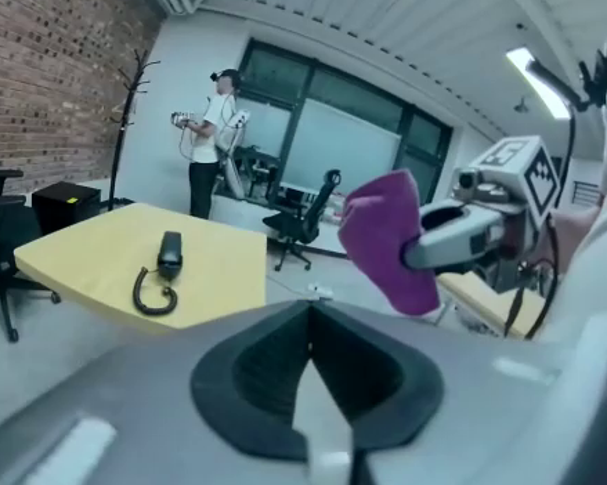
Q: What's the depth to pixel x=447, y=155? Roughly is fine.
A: 2.90 metres
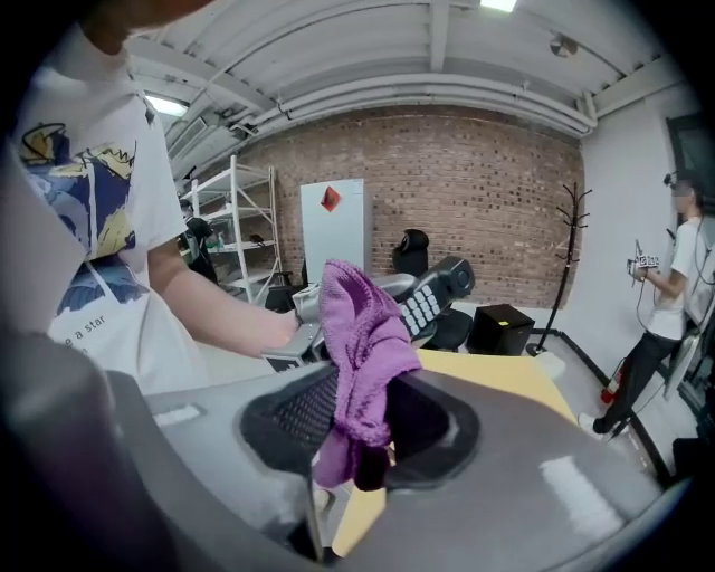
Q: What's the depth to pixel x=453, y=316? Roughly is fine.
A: 1.35 metres
